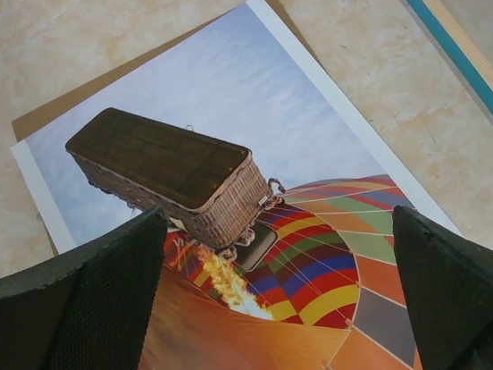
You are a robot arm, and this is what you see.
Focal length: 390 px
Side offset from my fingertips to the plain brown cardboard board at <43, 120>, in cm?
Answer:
24.2 centimeters left
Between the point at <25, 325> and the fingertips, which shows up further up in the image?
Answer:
the fingertips
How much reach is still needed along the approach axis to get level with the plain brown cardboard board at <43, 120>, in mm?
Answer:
207 millimeters
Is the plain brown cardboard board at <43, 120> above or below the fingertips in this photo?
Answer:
above
